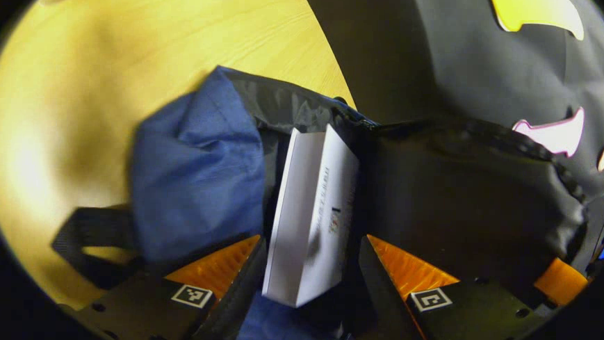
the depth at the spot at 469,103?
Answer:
Around 31.2 centimeters.
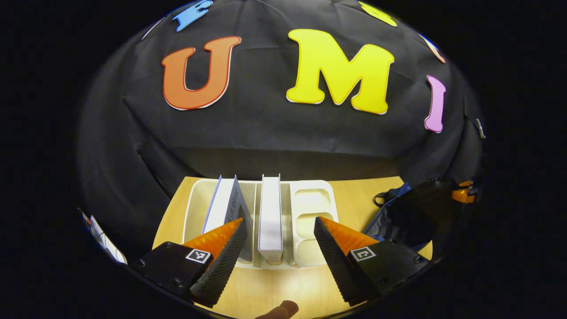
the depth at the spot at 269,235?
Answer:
Around 15.0 centimeters.
